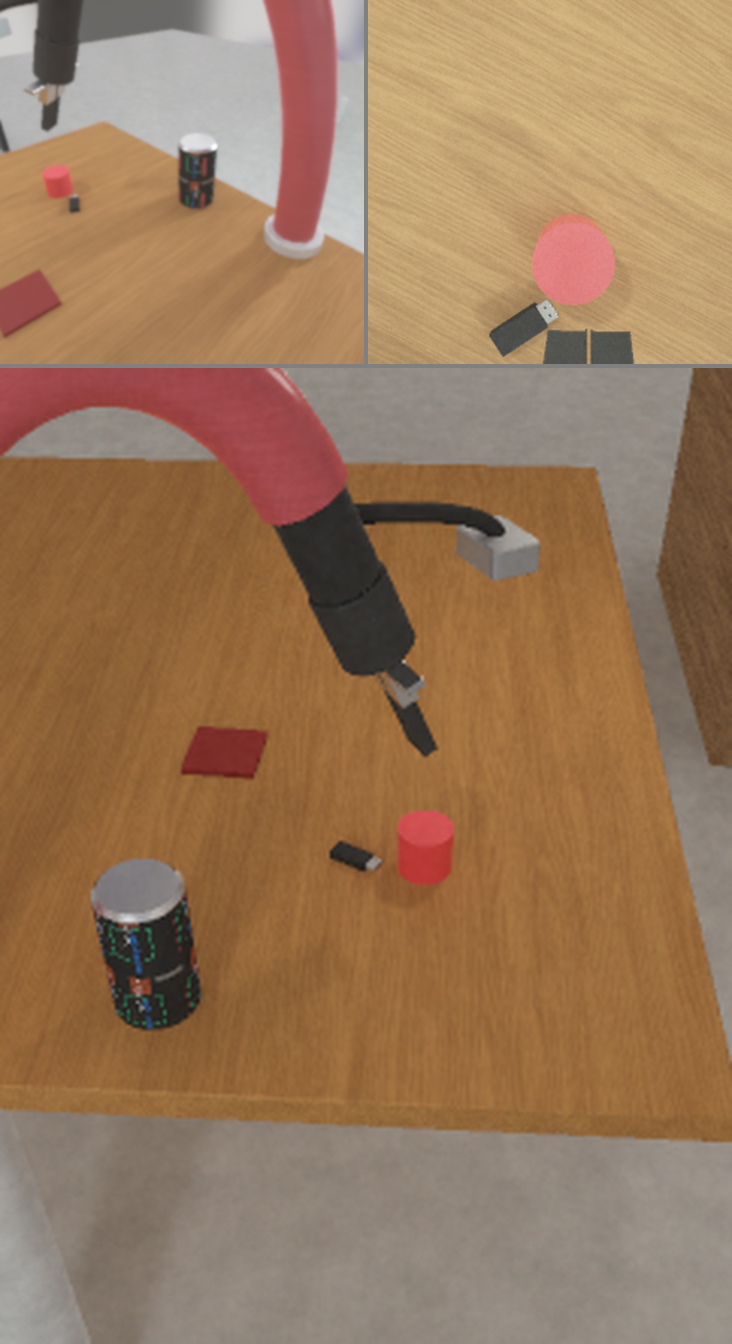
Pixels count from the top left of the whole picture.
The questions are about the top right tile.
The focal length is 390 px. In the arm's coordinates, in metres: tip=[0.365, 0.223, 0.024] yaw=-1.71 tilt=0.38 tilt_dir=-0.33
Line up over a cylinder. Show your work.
Cylinder: pixel (573, 260)
Going straight down, the gripper lands at: (578, 274)
Error right in the picture ≈ -0.002 m
Error up in the picture ≈ 0.009 m
Picture right, in the arm's axes = (cos(yaw), sin(yaw)) = (cos(-1.71), sin(-1.71)) = (-0.139, -0.990)
Picture up, in the arm's axes = (-sin(yaw), cos(yaw)) = (0.990, -0.139)
Move = error right × picture right + error up × picture up = -0.002 × (-0.139, -0.990) + 0.009 × (0.990, -0.139) = (0.009, 0.001) m
New position = tip + move = (0.365, 0.223) + (0.009, 0.001) = (0.374, 0.224) m
Distance to move = √(0.009² + 0.001²) = 0.009 m
Lined up before the move (within 0.02 m)? 0.009 < 0.02, so yes
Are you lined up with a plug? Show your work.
Plug: pixel (523, 326)
Going straight down, the gripper lands at: (578, 274)
Error right in the picture ≈ -0.034 m
Error up in the picture ≈ -0.043 m
Picture right, in the arm's axes = (cos(yaw), sin(yaw)) = (cos(-1.71), sin(-1.71)) = (-0.139, -0.990)
Picture up, in the arm's axes = (-sin(yaw), cos(yaw)) = (0.990, -0.139)
Move = error right × picture right + error up × picture up = -0.034 × (-0.139, -0.990) + (-0.043) × (0.990, -0.139) = (-0.038, 0.040) m
New position = tip + move = (0.365, 0.223) + (-0.038, 0.040) = (0.327, 0.263) m
Distance to move = √((-0.038)² + 0.040²) = 0.055 m
Lined up (within 0.02 m)? 0.055 ≥ 0.02, so no
